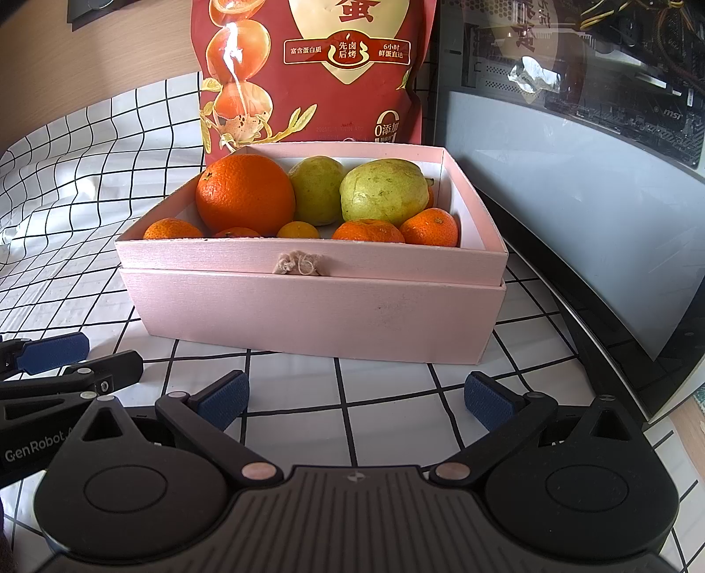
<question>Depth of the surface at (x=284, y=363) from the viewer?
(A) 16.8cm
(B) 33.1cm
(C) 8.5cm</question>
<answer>A</answer>
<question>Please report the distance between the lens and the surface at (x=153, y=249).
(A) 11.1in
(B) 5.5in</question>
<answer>B</answer>
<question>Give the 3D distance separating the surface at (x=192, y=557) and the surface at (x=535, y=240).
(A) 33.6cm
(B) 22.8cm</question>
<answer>B</answer>
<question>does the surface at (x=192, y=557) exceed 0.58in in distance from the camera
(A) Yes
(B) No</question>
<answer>A</answer>
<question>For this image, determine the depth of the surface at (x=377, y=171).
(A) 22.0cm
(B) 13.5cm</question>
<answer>A</answer>
